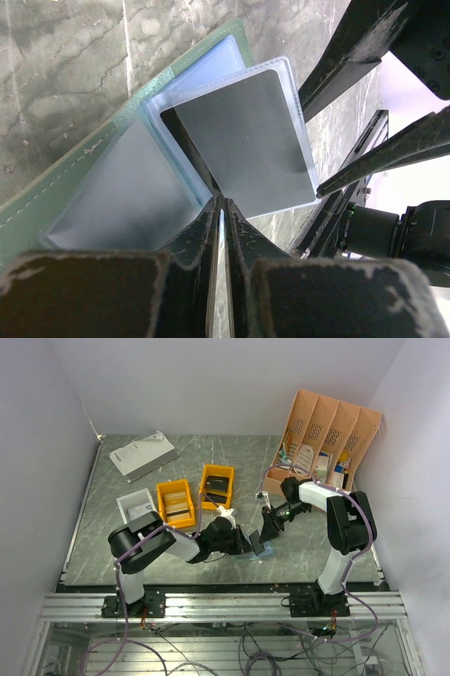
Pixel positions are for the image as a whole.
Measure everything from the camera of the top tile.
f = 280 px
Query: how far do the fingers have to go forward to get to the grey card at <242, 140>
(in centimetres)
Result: It's 1.2 centimetres.
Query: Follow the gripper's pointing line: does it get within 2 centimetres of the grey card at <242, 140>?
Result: no
